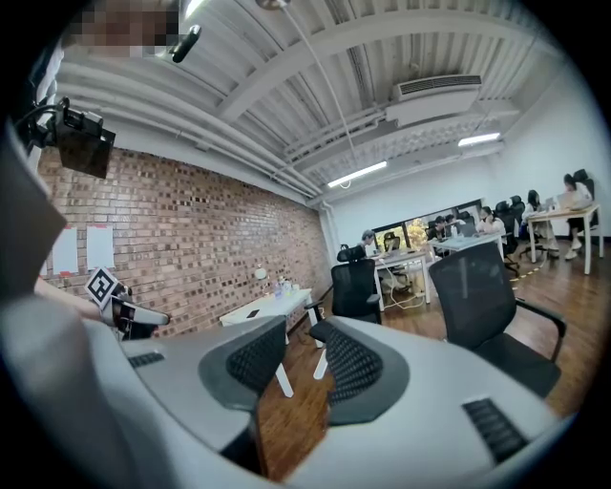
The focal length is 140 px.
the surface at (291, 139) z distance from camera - 2.07 m
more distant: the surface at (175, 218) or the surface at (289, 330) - the surface at (289, 330)
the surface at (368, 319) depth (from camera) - 1.07 m
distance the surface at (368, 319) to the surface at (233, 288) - 1.35 m
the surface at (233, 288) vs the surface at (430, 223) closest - the surface at (233, 288)
